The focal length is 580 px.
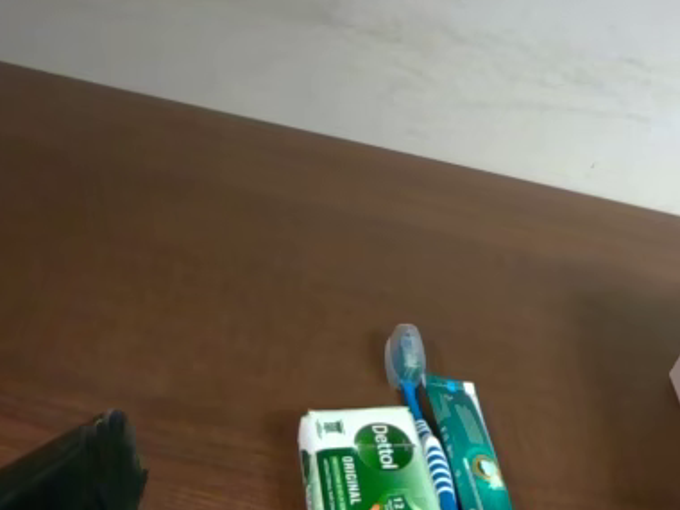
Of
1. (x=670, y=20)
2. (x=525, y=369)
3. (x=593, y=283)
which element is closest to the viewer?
(x=525, y=369)

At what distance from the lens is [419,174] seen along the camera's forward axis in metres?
0.581

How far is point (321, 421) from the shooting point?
0.904ft

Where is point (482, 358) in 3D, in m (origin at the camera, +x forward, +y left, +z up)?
(0.368, -0.092, -0.067)

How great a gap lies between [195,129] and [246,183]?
4.58 inches

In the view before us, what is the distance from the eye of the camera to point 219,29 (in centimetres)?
59.8

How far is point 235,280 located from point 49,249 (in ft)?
0.397

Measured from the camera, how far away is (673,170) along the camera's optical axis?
56.2cm

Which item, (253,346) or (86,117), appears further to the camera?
(86,117)

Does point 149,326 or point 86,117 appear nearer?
point 149,326

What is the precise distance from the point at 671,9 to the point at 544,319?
12.71 inches

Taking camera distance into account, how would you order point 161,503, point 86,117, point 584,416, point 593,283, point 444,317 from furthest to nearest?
1. point 86,117
2. point 593,283
3. point 444,317
4. point 584,416
5. point 161,503

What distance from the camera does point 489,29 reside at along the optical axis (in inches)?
21.07

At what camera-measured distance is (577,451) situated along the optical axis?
31.2 cm

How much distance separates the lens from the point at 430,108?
1.934ft

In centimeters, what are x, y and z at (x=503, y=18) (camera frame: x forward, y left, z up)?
(52.6, -15.5, 22.4)

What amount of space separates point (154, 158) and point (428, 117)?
26.6cm

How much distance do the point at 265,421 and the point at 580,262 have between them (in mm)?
309

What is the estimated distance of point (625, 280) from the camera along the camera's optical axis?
0.465 metres

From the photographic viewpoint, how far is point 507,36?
534mm

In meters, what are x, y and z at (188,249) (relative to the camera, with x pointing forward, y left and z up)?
(0.427, 0.104, 0.004)

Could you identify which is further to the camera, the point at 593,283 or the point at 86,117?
the point at 86,117

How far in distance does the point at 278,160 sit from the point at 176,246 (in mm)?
168
